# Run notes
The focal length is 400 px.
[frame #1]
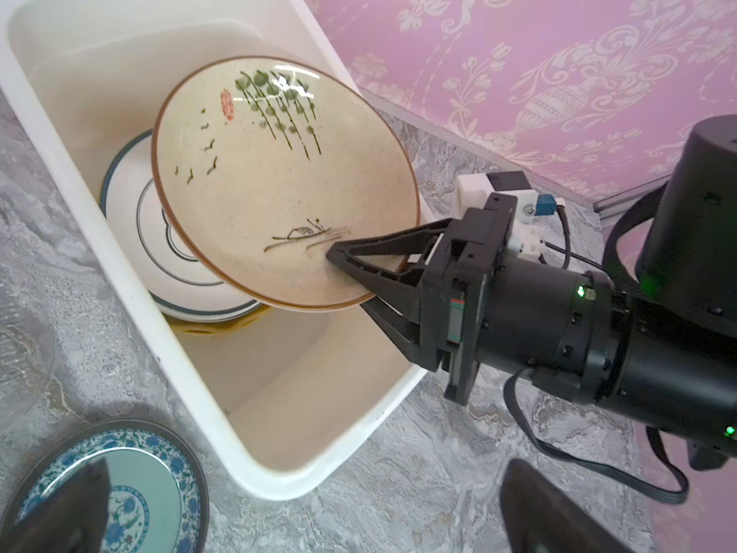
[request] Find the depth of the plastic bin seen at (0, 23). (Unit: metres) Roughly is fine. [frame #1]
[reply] The depth is 0.19 m.
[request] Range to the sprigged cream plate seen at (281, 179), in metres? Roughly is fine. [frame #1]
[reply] Close to 0.28 m.
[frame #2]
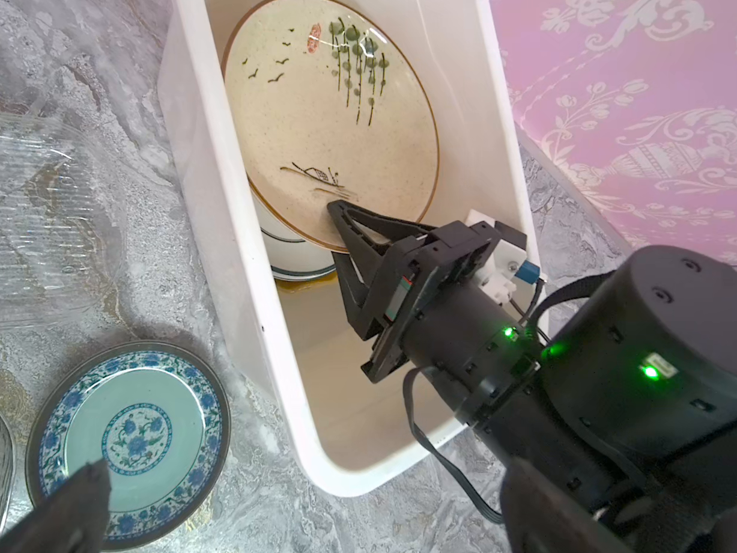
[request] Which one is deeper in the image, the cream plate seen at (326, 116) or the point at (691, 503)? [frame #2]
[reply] The cream plate seen at (326, 116), it's more distant.
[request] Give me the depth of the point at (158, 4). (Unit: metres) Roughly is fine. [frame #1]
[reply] I'd say 0.27 m.
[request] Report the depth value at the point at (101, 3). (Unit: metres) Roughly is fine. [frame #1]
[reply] 0.24 m from the camera.
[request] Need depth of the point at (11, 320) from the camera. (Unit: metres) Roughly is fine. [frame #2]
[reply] Its depth is about 0.26 m.
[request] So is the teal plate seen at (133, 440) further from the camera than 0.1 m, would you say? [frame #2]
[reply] yes
